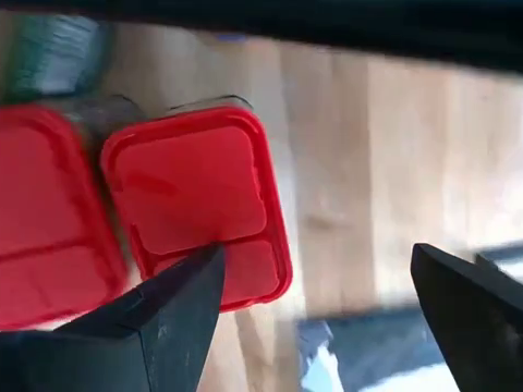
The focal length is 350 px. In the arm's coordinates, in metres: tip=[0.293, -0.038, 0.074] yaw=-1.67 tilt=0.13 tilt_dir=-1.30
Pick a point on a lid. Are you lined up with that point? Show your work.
Lid: at (24, 243)
Where the gripper would land: (286, 182)
Error right in the picture ≈ -0.088 m
Error up in the picture ≈ 0.006 m, after correcting for the viewing angle (in raw pixels, the point is below the landing spot)
Picture right, in the arm's axes = (cos(yaw), sin(yaw)) = (cos(-1.67), sin(-1.67)) = (-0.099, -0.995)
Picture up, in the arm's axes = (-sin(yaw), cos(yaw)) = (0.995, -0.099)
Move = error right × picture right + error up × picture up = -0.088 × (-0.099, -0.995) + 0.006 × (0.995, -0.099) = (0.015, 0.087) m
Goal = tip + move = (0.293, -0.038) + (0.015, 0.087) = (0.308, 0.049) m
Distance to move = √(0.015² + 0.087²) = 0.088 m
Lined up (within 0.02 m)? 0.088 ≥ 0.02, so no
